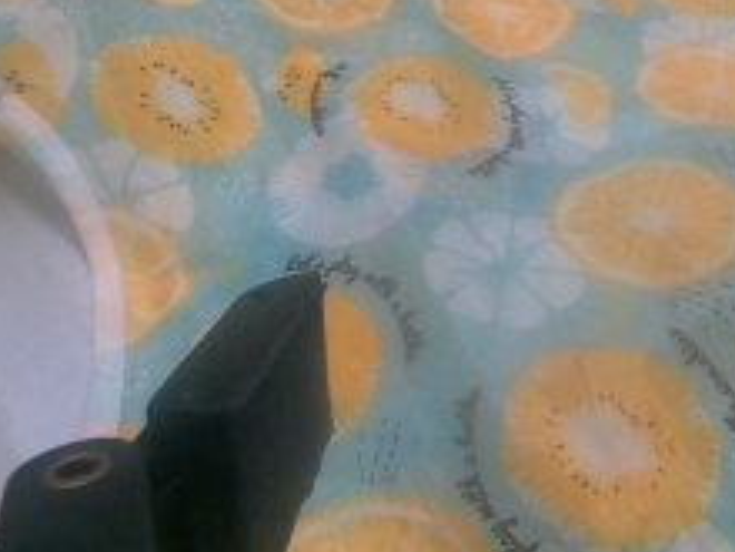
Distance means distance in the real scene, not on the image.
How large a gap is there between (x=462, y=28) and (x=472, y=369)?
0.134 m

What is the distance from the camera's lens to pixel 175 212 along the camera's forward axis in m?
0.211

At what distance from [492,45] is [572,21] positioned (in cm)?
3.3

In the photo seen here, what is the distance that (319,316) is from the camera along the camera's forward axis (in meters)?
0.104

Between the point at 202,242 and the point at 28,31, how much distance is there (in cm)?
7.9

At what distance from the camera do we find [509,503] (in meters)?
0.151

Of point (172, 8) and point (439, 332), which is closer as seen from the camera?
point (439, 332)

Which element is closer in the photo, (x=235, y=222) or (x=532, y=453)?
(x=532, y=453)

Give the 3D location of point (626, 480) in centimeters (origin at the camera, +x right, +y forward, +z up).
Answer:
(5.5, 14.9, -4.4)

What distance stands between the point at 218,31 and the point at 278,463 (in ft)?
0.617

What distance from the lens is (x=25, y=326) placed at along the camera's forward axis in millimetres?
207

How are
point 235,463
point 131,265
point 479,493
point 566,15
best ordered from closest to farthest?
point 235,463 < point 479,493 < point 131,265 < point 566,15

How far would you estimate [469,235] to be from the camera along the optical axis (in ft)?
0.634

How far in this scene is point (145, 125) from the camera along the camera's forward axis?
220mm

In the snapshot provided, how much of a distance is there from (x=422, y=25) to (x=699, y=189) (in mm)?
109

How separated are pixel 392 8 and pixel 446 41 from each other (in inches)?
0.95

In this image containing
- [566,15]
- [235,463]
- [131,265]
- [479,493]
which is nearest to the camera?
[235,463]

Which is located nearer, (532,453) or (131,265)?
(532,453)

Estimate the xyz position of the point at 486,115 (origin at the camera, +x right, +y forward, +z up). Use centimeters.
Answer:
(3.7, 22.2, 4.9)

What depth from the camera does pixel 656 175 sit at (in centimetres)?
20.4

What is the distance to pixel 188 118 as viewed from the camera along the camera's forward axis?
22.4 cm

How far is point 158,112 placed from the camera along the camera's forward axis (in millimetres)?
223

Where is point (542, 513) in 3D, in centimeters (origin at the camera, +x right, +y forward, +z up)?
(3.7, 14.8, -5.0)
